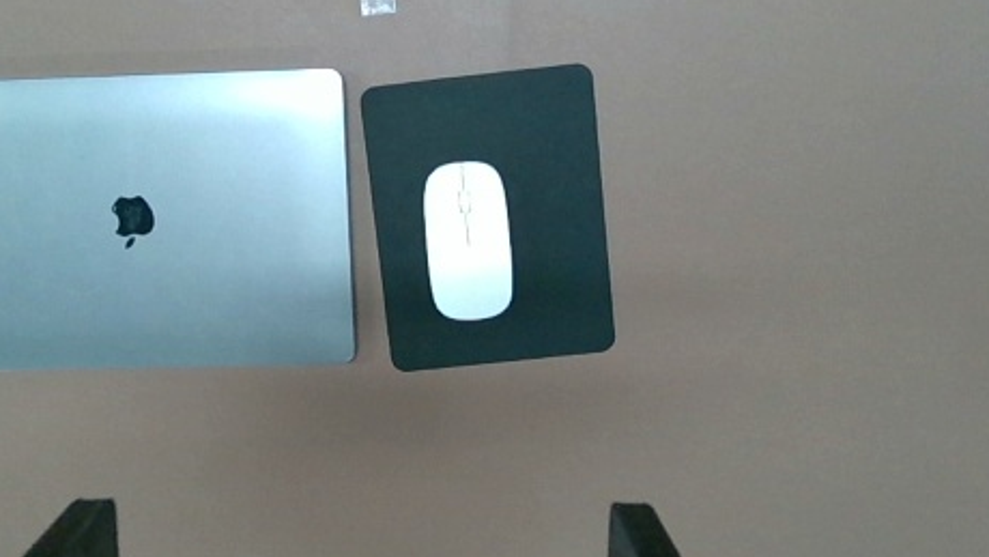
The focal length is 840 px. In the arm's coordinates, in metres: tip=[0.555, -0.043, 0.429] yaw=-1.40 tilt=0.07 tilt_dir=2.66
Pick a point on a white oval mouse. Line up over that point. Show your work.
White oval mouse: at (465, 192)
Going straight down, the gripper lands at: (430, 205)
Error right in the image ≈ 0.025 m
Error up in the image ≈ 0.009 m
Image right, in the arm's axes = (cos(yaw), sin(yaw)) = (cos(-1.40), sin(-1.40)) = (0.170, -0.985)
Image up, in the arm's axes = (-sin(yaw), cos(yaw)) = (0.985, 0.170)
Move = error right * image right + error up * image up = 0.025 * (0.170, -0.985) + 0.009 * (0.985, 0.170) = (0.013, -0.023) m
New position = tip + move = (0.555, -0.043) + (0.013, -0.023) = (0.568, -0.066) m
Length of the move = sqrt(0.013^2 + (-0.023)^2) = 0.026 m
Lined up to begin with (within 0.02 m)? 0.026 >= 0.02, so no
